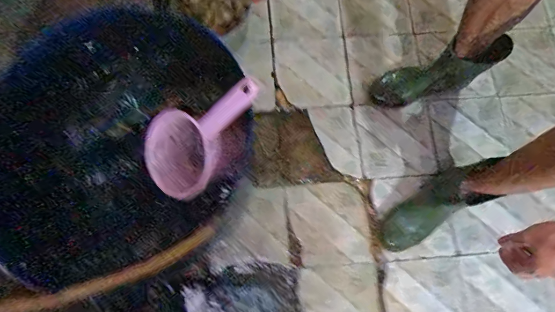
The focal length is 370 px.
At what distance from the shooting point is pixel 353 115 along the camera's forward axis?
957mm

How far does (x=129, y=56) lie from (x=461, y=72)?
2.655 ft

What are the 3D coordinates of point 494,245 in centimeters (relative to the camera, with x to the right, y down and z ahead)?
(52.3, 21.7, 88.2)

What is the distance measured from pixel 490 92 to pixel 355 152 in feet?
1.40

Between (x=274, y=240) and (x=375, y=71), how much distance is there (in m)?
0.52

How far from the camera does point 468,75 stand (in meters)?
0.95

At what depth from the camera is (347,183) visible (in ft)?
3.01

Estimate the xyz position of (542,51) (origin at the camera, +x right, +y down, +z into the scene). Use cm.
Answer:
(79.3, -31.2, 109.1)

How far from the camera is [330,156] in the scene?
36.81 inches

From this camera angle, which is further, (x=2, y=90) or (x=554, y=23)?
(x=554, y=23)

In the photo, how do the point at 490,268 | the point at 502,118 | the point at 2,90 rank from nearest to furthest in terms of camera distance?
the point at 2,90 < the point at 490,268 < the point at 502,118

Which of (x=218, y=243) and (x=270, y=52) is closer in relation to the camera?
(x=218, y=243)

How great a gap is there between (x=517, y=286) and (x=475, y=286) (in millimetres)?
97

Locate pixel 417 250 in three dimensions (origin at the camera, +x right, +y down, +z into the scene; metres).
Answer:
(0.334, 0.226, 0.872)

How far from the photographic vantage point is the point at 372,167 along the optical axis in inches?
36.48

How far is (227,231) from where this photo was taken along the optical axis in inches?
34.11

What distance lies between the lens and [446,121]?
95.9cm

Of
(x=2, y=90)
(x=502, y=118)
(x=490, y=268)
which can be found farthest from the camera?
(x=502, y=118)

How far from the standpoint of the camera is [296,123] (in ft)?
3.09

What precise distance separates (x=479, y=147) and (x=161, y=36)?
0.83 metres

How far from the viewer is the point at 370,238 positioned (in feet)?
2.95

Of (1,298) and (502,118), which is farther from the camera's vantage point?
(502,118)

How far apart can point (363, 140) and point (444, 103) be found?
0.24 m
